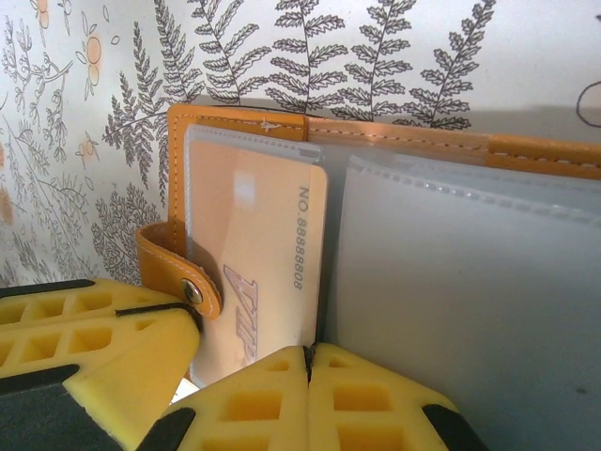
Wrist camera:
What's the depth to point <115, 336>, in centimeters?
10.4 centimeters
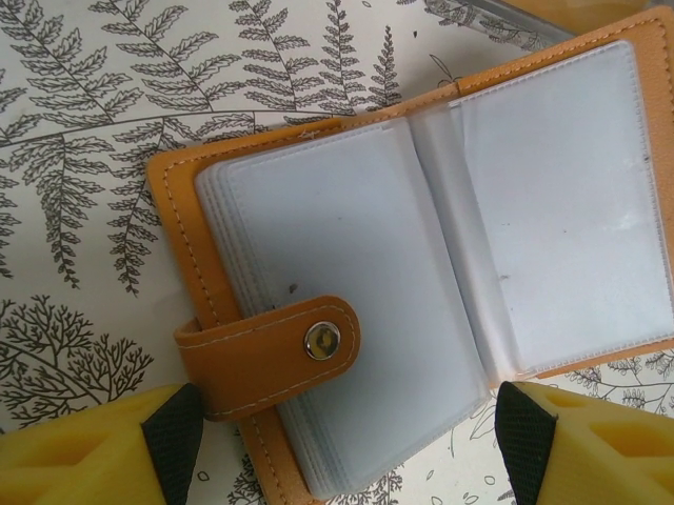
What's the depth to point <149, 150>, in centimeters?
10.4 centimeters
